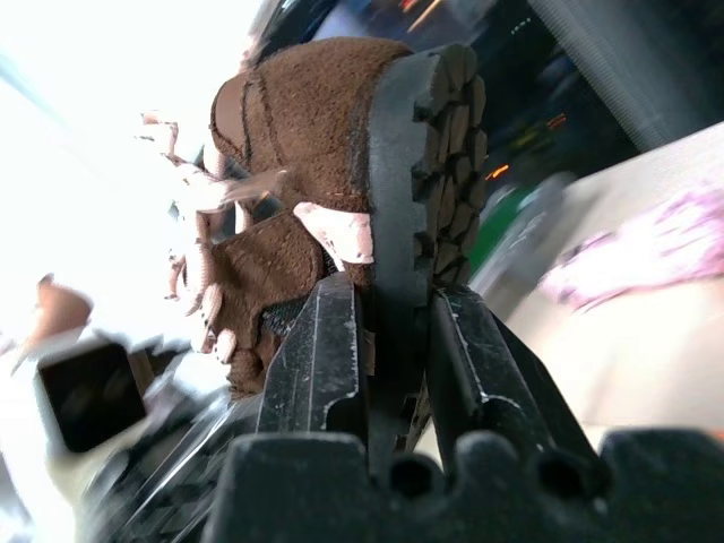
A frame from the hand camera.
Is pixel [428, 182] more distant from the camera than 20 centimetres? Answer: Nope
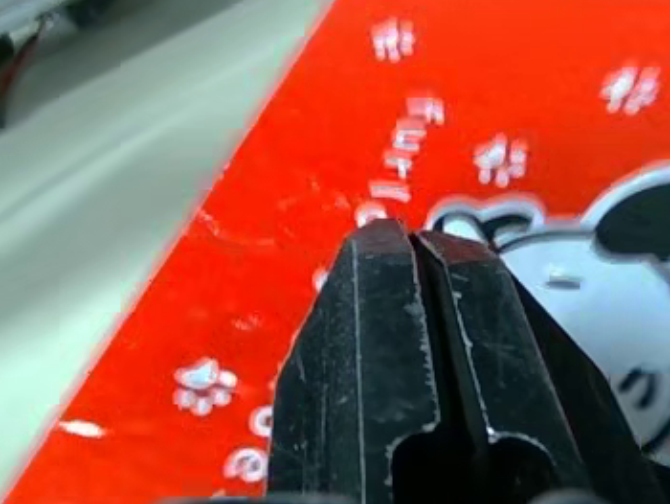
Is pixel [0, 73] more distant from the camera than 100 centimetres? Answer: Nope
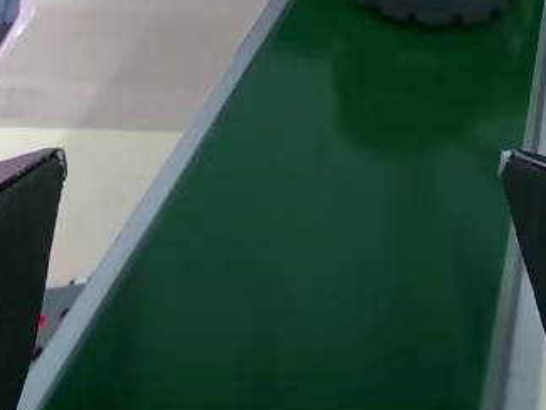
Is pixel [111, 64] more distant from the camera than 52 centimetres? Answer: Nope
